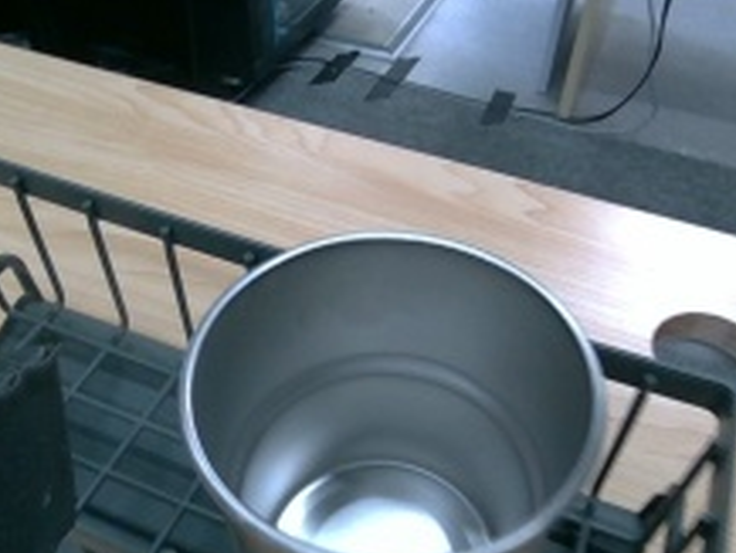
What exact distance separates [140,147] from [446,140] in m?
1.247

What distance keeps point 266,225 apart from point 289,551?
26.4 cm

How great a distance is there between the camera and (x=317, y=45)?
6.126 ft

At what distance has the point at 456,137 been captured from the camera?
1.612 meters

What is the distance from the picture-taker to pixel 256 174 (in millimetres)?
391

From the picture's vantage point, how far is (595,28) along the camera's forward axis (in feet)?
5.079

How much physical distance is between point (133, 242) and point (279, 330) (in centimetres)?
21.1

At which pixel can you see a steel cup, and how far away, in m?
[391, 425], 0.193 m

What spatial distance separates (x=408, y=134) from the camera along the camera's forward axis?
5.300 ft

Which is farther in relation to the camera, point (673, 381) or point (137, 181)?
point (137, 181)

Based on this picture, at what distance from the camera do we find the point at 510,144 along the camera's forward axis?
159.5 centimetres

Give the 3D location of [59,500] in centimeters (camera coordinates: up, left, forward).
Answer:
(-2.6, 3.5, 8.2)

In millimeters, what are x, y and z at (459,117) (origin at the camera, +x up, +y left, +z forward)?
(353, -204, 1667)

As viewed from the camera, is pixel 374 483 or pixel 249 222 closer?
pixel 374 483

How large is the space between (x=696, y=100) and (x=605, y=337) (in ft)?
5.316

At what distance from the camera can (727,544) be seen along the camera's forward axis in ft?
0.468

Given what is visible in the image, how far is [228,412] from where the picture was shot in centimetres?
15.8

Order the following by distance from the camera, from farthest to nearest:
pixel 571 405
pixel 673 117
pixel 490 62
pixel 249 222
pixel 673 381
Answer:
pixel 490 62 > pixel 673 117 > pixel 249 222 > pixel 673 381 > pixel 571 405
